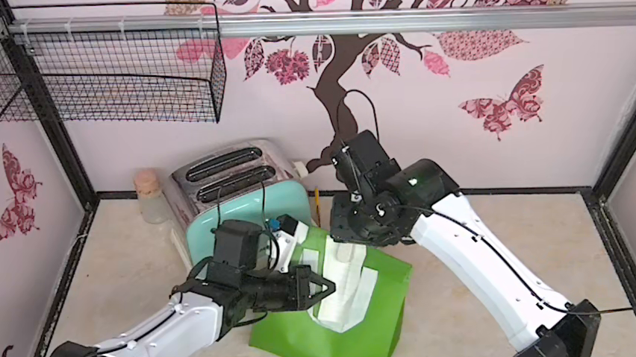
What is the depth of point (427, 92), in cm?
108.7
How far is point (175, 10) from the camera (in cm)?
94.3
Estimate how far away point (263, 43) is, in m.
1.001
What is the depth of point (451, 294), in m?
1.065
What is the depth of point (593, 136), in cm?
119.2
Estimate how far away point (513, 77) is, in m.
1.074
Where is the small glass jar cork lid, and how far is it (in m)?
(149, 182), 1.105 m
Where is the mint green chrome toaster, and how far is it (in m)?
(254, 179), 1.004 m
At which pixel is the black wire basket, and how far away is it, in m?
(25, 77), 0.978 m
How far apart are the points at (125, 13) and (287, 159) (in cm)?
37.9
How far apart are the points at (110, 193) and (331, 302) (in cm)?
68.1
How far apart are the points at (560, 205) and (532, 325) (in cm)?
74.9
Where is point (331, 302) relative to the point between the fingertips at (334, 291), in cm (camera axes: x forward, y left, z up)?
-0.5, 0.5, -1.8
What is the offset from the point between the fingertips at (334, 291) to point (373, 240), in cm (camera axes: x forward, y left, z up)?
-9.3, -5.6, 8.2
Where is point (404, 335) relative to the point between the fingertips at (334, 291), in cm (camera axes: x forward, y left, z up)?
12.6, -13.4, -9.4
